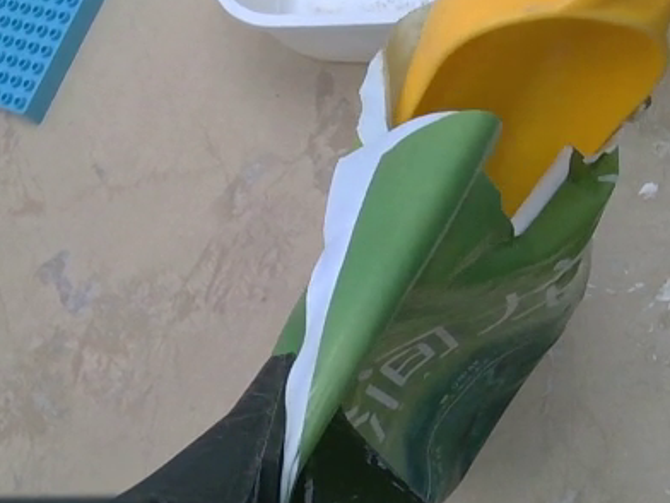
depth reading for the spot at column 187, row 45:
0.52 m
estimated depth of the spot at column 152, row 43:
0.54 m
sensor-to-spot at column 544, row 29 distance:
0.14 m
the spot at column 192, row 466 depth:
0.09 m
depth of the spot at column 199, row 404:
0.43 m
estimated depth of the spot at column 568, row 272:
0.19 m
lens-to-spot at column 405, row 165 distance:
0.11 m
